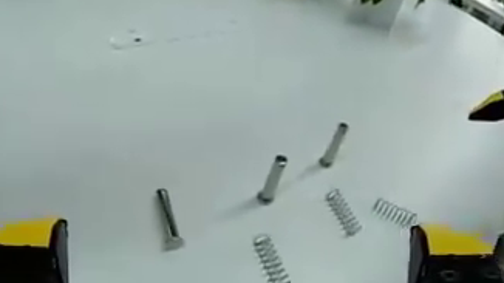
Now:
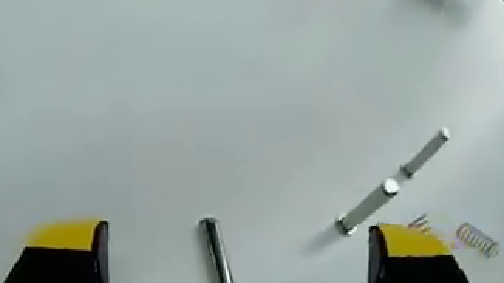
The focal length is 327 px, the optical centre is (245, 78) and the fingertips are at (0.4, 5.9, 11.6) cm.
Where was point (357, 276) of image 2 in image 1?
[275, 230]
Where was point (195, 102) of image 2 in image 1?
[158, 121]
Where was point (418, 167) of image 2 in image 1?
[333, 157]
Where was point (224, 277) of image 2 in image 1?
[173, 224]
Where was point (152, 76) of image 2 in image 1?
[128, 106]
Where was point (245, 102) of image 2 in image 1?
[196, 120]
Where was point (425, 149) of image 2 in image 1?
[334, 139]
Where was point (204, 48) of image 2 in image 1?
[167, 85]
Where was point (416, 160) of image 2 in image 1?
[330, 150]
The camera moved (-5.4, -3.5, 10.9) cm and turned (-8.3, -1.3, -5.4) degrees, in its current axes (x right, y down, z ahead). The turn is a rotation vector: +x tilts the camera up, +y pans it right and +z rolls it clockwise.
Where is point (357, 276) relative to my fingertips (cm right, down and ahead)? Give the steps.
Same point in image 1: (275, 230)
Lens distortion: too large to triangulate
Estimated depth ~ 18.5 cm
Right of the camera ~ 7.7 cm
Down from the camera ~ 13.5 cm
Offset = (right, down, depth) - fingertips = (7.7, 13.5, 18.5) - (0.4, 5.9, 11.6) = (7.3, 7.6, 6.9) cm
Would the fingertips close on that exact spot? no
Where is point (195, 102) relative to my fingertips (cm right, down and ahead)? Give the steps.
Same point in image 1: (158, 121)
Lens distortion: small
Without the rotation = (158, 121) rotated by (8.3, 1.3, 5.4) degrees = (165, 65)
Parallax in y = 65 - 102 = -37 px
Pixels from centre = 65 - 78 = -13 px
Depth = (focal length * move down - pixels from centre * move ahead) / parallax = (327 * (-3.5) - (-13) * 10.9) / (-37) = (-1144.5 - (-141.7)) / (-37) = -1002.8 / (-37) = 27.1 cm
Right of the camera = (x - centre x) * depth / focal length = (195 - 245) * 27.1 / 327 = -4.1 cm
Down from the camera = (y - centre y) * depth / focal length = (102 - 78) * 27.1 / 327 = 2.0 cm
Offset = (right, down, depth) - fingertips = (-4.1, 2.0, 27.1) - (0.4, 5.9, 11.6) = (-4.5, -3.9, 15.5) cm
Would the fingertips close on that exact spot? no
